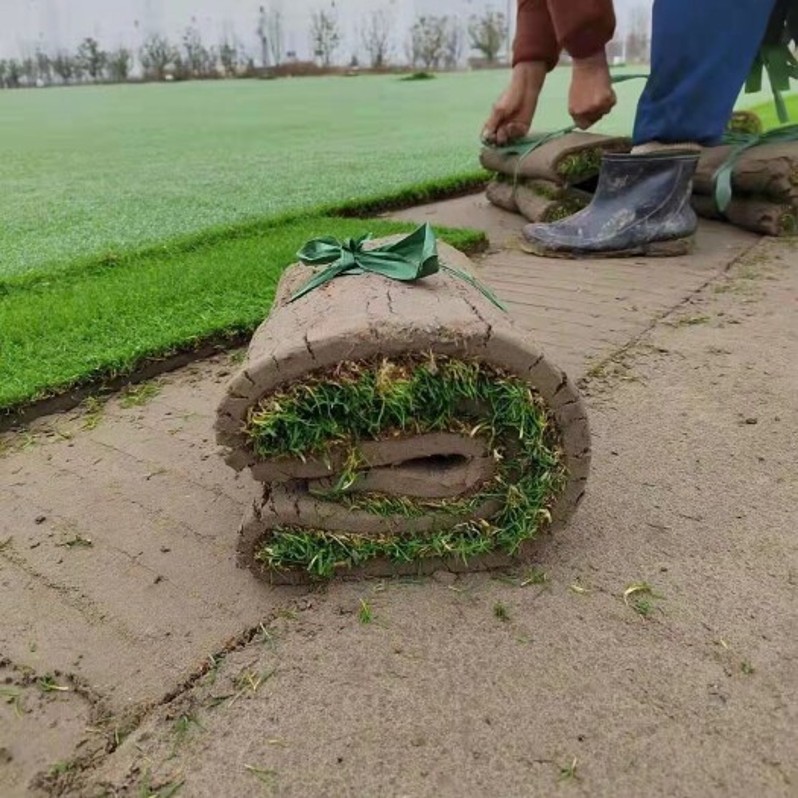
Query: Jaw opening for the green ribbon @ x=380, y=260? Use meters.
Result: 0.03
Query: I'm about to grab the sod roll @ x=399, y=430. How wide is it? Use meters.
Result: 0.28
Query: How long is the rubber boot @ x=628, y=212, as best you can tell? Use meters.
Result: 0.26
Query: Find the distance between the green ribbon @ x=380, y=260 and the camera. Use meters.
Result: 1.23
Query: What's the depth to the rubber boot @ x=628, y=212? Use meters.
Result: 1.99
